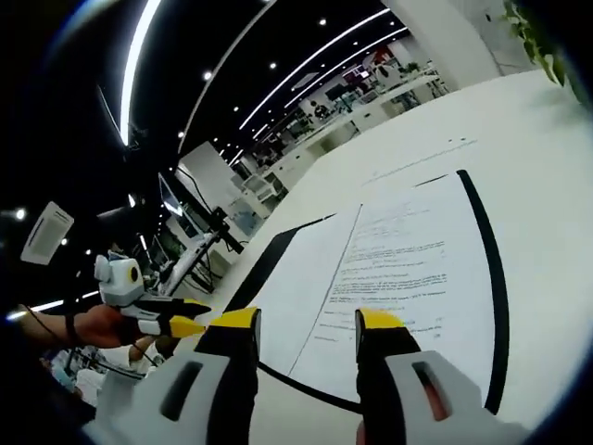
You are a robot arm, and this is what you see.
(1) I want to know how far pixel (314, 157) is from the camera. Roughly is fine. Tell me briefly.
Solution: In this image, the depth of pixel (314, 157) is roughly 104in.
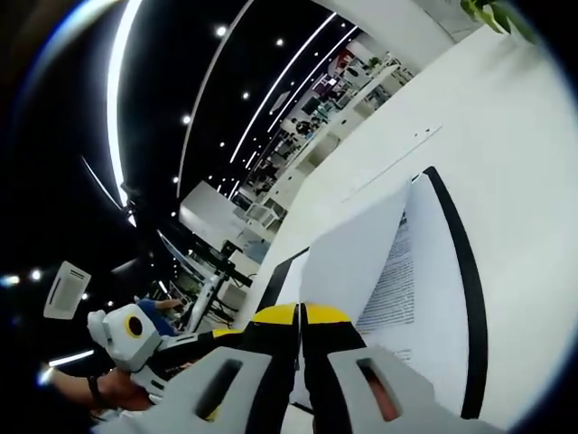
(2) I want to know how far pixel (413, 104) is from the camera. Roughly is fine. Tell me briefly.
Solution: In this image, the depth of pixel (413, 104) is roughly 16in.
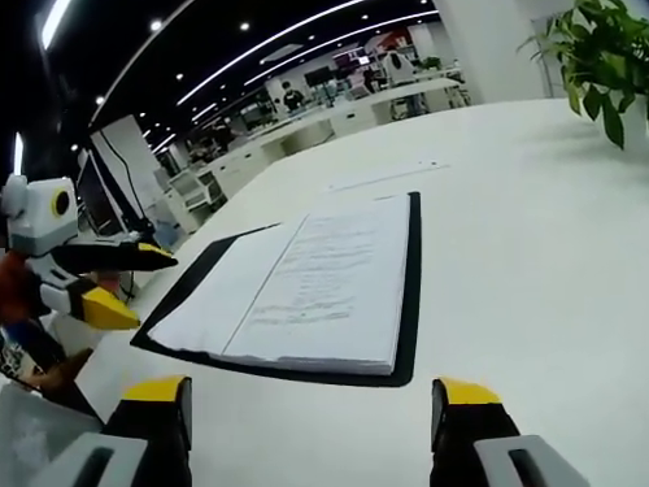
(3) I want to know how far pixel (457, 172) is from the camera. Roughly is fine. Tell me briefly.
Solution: In this image, the depth of pixel (457, 172) is roughly 17in.
